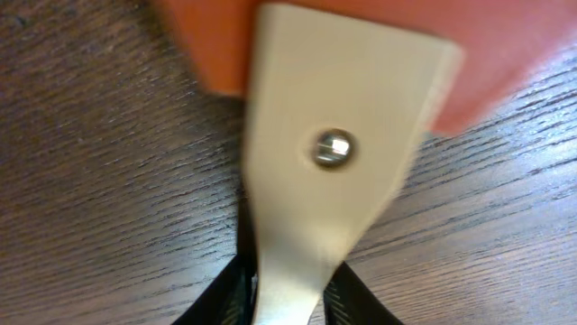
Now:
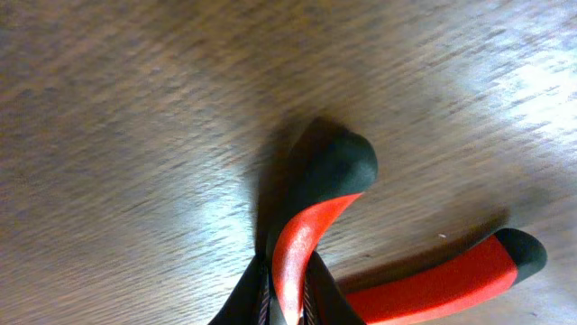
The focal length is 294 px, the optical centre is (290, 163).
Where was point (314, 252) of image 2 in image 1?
on the gripper
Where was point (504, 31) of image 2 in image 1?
out of view
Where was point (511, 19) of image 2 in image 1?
out of view
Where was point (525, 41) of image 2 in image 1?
out of view
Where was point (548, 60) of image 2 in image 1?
out of view
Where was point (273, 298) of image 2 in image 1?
on the gripper
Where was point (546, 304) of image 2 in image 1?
out of view
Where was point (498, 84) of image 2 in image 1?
out of view
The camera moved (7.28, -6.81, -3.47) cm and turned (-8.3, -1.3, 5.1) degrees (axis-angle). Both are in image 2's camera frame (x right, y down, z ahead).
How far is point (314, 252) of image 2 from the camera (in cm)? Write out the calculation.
Same point in image 1: it moves with the camera, so can't triangulate
Depth by eye ≈ 8.7 cm
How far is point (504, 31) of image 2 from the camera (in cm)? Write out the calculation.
Same point in image 1: out of view, so can't triangulate
Depth by eye ≈ 5.5 cm
